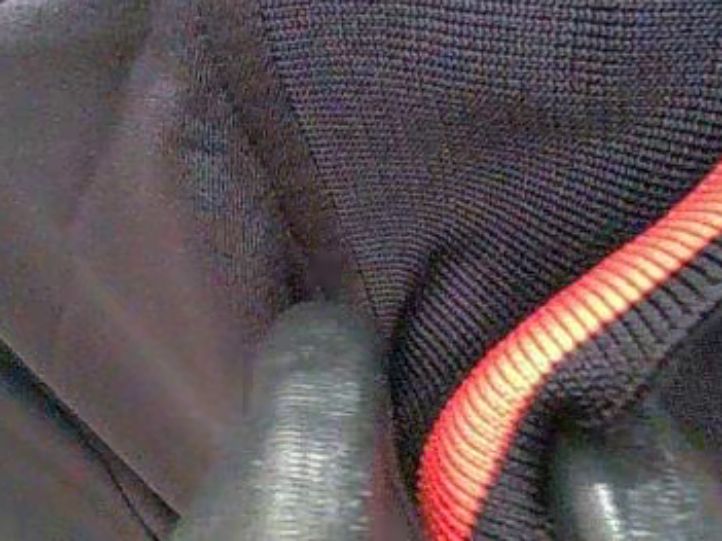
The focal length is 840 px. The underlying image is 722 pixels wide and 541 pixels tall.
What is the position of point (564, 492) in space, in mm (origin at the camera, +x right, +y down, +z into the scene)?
(15, 16, 61)

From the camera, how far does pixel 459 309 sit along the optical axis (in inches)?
3.53

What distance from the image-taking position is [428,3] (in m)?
0.084

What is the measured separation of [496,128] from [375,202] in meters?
0.018

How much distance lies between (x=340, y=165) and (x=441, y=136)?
1.3 centimetres

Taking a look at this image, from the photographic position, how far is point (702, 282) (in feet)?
0.208

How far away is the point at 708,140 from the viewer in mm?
72

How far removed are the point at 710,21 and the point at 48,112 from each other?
0.084 meters

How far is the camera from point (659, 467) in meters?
0.060

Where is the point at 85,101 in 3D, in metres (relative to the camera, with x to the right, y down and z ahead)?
(-0.036, -0.022, 0.110)

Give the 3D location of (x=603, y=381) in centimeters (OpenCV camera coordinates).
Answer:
(1.9, 0.8, 6.3)

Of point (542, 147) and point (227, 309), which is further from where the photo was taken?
point (227, 309)

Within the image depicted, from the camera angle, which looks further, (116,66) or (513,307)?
(116,66)

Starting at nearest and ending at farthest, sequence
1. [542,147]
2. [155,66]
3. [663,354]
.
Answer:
[663,354] < [542,147] < [155,66]

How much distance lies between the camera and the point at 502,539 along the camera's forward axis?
0.064m

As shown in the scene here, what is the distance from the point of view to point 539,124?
0.270 ft

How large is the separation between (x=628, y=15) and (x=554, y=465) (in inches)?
1.60

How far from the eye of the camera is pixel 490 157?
8.7 cm

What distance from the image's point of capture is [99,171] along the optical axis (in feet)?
0.378

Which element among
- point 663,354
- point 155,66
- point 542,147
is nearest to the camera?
point 663,354

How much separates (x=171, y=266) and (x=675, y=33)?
0.072m

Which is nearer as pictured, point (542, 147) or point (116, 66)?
point (542, 147)
